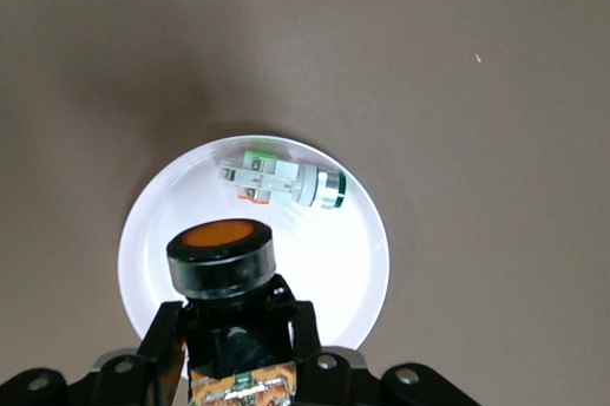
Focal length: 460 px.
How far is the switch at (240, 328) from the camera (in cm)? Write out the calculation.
Real span: about 3.3 cm
Edge pixels: (186, 337), (288, 322)
Span in the image = sqrt((288 - 186)^2 + (337 - 322)^2) = 103 px
Distance = focal length * real span / span in the image = 460 * 3.3 / 103 = 14.7 cm
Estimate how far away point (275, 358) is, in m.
0.146
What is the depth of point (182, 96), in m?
0.311
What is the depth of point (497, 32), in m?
0.313
